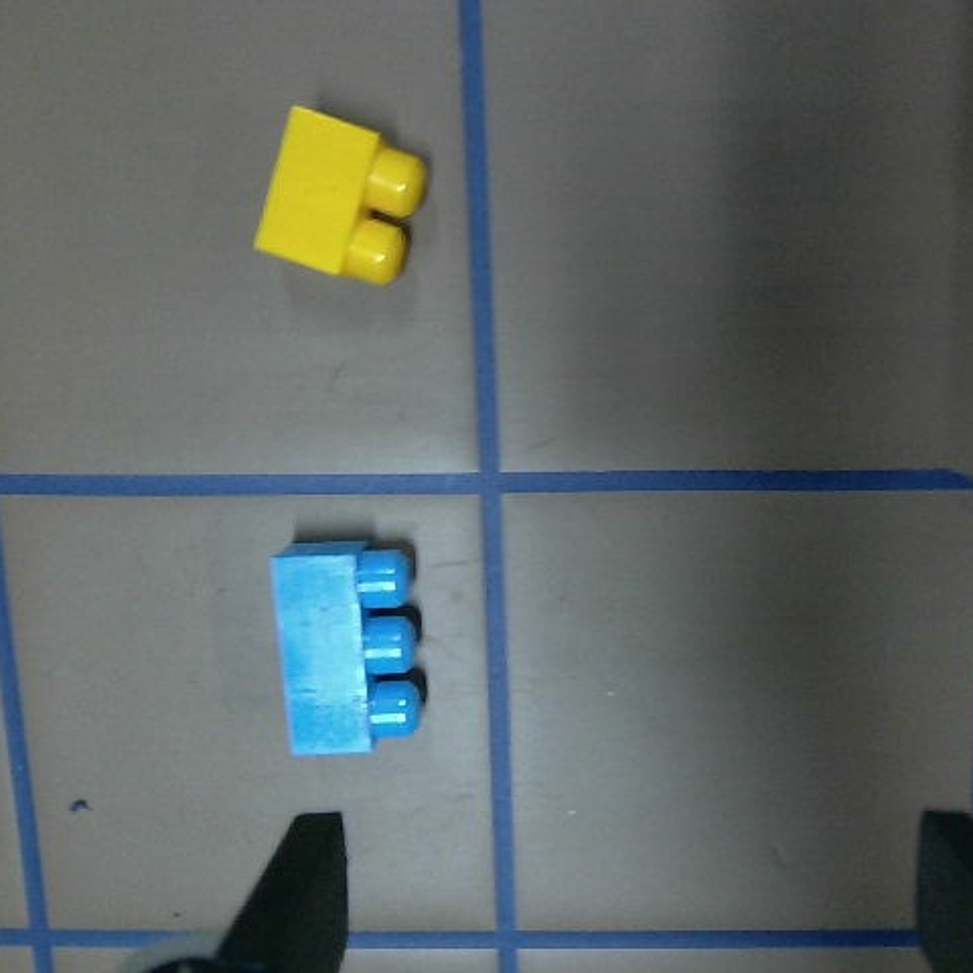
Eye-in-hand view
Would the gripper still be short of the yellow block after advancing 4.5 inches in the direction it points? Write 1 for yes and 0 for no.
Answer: 1
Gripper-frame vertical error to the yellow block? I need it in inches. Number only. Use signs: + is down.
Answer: -6.3
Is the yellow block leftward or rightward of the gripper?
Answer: left
